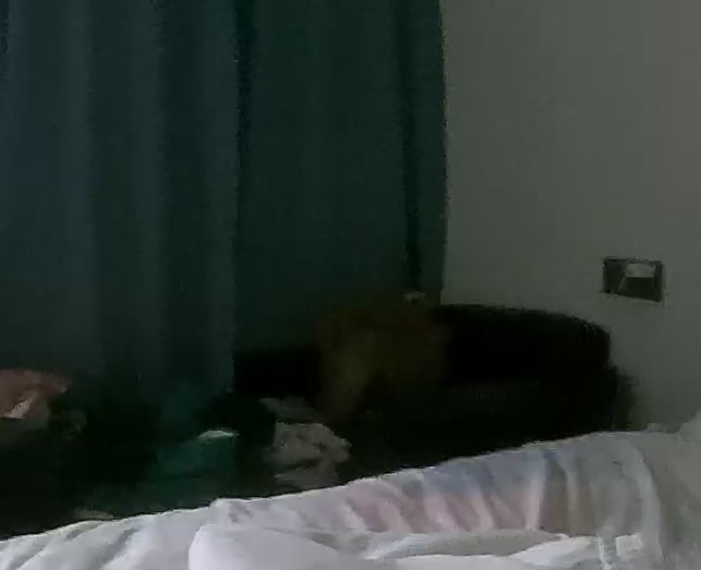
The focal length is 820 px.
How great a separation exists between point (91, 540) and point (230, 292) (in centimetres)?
115.4

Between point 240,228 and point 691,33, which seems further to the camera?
point 240,228

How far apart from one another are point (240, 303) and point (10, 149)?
2.114 ft

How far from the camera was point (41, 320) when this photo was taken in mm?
1688

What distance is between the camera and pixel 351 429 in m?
1.68

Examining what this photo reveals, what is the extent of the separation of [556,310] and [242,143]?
32.93 inches

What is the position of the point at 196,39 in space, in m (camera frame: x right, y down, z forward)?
(-0.342, -0.592, 1.867)

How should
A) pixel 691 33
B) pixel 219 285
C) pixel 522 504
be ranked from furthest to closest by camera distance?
pixel 219 285, pixel 691 33, pixel 522 504

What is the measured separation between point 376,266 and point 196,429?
82.5 centimetres

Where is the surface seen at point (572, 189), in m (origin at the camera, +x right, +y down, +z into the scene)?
(0.523, -0.238, 1.877)

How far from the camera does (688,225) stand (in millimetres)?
1614

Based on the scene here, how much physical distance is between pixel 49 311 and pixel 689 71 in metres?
1.47

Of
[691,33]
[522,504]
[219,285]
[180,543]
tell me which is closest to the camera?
[180,543]

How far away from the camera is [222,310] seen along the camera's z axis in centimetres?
188.1

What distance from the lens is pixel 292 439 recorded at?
1593mm

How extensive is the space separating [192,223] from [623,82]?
1.04 m

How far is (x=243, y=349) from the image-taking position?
193.6 cm

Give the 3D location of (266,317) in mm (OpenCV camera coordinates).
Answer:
(-201, 78, 1969)

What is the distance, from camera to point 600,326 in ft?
5.99

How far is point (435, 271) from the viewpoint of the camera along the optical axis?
2233 mm

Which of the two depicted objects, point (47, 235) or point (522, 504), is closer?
point (522, 504)

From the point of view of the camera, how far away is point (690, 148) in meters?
1.61
